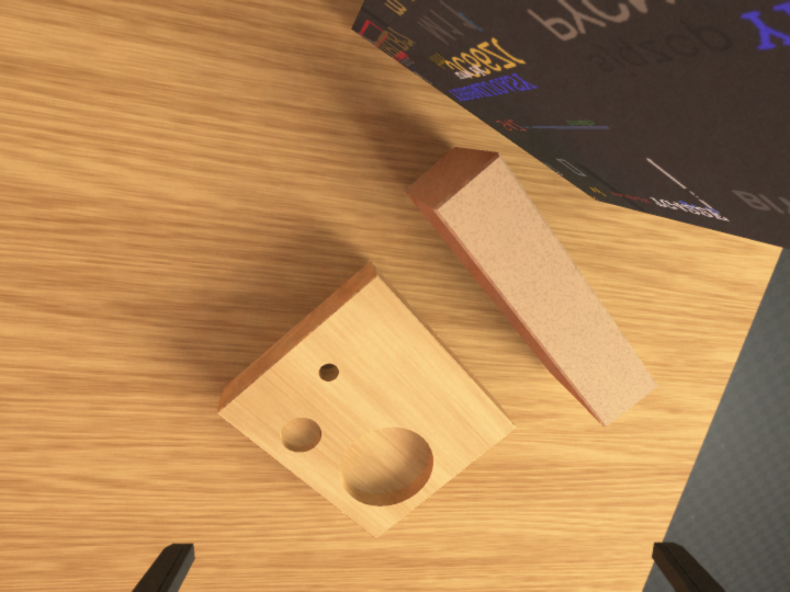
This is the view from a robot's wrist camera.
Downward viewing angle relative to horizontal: 68 deg
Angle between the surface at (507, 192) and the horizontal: 0 deg
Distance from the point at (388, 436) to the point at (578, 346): 0.08 m
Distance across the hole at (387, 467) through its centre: 0.04 m
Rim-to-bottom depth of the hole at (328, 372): 0.01 m
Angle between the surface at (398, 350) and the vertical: 90 deg
